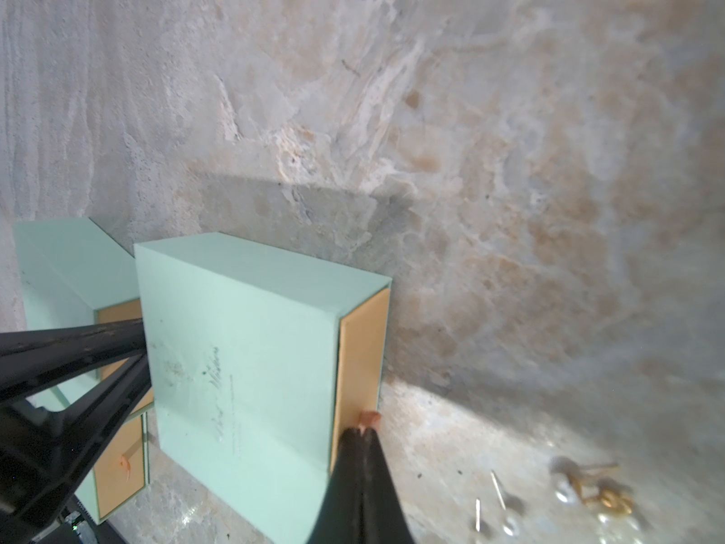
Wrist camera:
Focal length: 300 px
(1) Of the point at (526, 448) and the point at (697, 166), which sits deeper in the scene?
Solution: The point at (526, 448).
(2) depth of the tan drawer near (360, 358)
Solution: Around 93 millimeters.
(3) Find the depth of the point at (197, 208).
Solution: Around 150 millimeters.
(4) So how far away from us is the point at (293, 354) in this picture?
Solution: Around 87 millimeters.
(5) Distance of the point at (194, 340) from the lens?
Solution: Around 110 millimeters.
